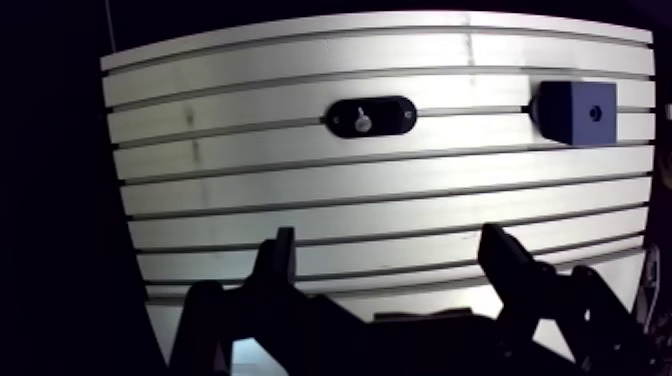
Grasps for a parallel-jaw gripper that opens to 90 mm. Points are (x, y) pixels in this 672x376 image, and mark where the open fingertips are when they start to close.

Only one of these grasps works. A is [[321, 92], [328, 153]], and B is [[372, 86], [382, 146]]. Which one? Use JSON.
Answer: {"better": "B", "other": "slips"}

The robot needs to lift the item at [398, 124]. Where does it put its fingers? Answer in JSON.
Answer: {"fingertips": [[365, 86], [373, 147]]}

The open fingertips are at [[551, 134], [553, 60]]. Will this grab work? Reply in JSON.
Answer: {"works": false, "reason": "slips"}

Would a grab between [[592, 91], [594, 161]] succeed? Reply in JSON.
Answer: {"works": false, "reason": "finger_hits_object"}

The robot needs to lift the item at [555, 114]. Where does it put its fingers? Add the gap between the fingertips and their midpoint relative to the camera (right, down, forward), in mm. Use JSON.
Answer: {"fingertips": [[574, 75], [575, 148]], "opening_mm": 90, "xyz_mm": [309, -97, 385]}

